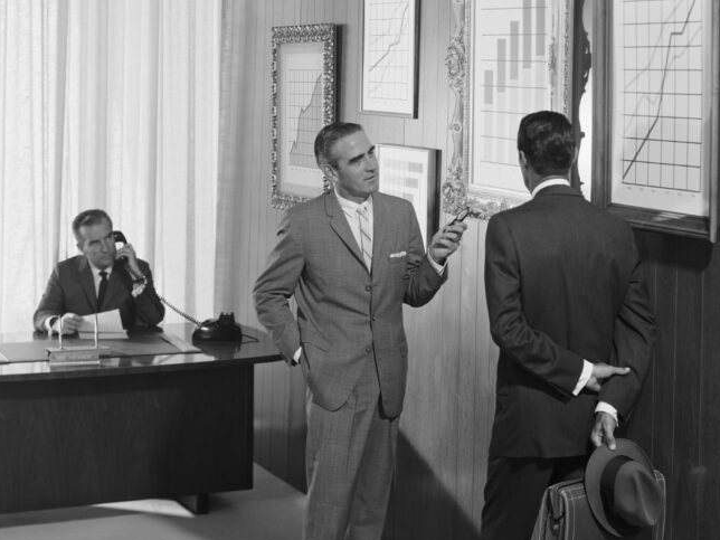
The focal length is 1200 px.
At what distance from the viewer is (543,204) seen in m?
3.33

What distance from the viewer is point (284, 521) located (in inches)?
217

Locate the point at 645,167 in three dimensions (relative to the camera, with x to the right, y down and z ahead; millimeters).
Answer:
(835, -301, 3516)

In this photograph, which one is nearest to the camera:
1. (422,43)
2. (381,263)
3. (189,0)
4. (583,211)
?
(583,211)

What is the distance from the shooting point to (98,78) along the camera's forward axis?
22.2 feet

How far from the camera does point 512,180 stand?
4228 mm

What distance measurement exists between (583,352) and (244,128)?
3596mm

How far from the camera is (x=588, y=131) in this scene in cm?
376

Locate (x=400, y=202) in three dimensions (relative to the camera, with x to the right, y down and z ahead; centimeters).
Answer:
(14, -23, 414)

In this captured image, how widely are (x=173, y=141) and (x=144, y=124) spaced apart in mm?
196

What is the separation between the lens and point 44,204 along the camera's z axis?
6643mm

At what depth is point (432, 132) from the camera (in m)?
4.73

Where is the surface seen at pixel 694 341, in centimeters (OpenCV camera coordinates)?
(95, 20, 341)

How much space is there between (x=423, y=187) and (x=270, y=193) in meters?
1.65

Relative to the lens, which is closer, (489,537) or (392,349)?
(489,537)

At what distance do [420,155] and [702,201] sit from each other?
64.3 inches

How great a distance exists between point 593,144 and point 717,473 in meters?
1.06

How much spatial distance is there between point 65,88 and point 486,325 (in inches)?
132

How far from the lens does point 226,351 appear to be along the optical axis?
5343 mm

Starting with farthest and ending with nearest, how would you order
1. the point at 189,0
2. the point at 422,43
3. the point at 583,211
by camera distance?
the point at 189,0, the point at 422,43, the point at 583,211

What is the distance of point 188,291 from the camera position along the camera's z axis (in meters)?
7.10

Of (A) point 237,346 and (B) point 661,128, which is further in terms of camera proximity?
(A) point 237,346

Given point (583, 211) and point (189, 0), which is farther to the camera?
point (189, 0)
